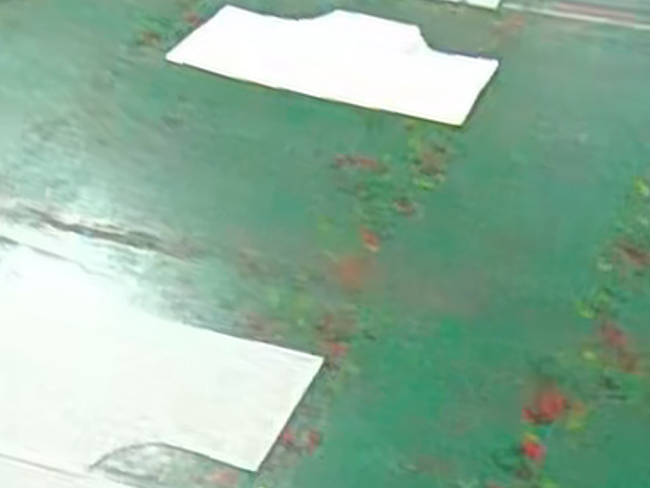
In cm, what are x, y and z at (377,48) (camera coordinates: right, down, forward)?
(5.4, -19.5, 123.4)

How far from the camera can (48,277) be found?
97.7cm

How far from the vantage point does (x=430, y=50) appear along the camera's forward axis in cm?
121.7

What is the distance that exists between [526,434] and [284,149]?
0.406 meters

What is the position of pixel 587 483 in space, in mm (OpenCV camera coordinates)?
(167, 152, 756)

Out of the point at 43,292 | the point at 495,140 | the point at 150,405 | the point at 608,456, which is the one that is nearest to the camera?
the point at 608,456

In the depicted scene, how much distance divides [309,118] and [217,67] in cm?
14.5

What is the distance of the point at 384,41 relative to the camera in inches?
48.92

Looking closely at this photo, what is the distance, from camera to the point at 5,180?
3.568ft

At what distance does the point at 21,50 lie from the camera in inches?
51.15

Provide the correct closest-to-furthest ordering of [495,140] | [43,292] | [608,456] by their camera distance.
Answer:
[608,456] → [43,292] → [495,140]

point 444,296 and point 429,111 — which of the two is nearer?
point 444,296

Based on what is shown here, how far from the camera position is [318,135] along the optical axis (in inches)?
43.53

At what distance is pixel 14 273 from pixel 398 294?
308mm

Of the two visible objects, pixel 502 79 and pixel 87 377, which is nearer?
pixel 87 377

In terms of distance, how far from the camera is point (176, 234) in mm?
1023

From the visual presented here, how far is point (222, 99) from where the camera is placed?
46.67 inches

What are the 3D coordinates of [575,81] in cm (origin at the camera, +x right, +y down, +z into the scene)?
(23.8, -15.5, 115.1)

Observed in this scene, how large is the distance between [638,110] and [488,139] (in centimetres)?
14.7

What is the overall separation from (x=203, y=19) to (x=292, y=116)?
0.238 m

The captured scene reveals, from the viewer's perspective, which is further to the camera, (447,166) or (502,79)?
(502,79)

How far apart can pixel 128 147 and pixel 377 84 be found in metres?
0.240

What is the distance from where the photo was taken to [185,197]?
1067mm
